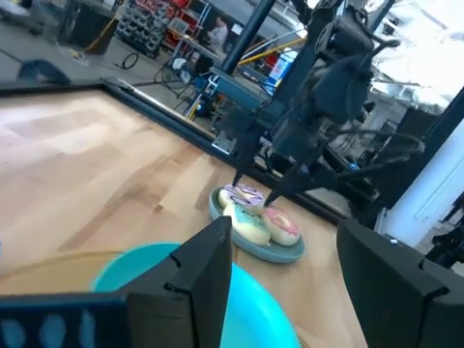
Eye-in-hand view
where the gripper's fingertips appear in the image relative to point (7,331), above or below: Above.
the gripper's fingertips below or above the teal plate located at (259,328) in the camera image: Above.
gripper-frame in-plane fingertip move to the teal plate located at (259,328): Left: 12mm, down: 200mm.
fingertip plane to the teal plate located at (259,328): 153mm.
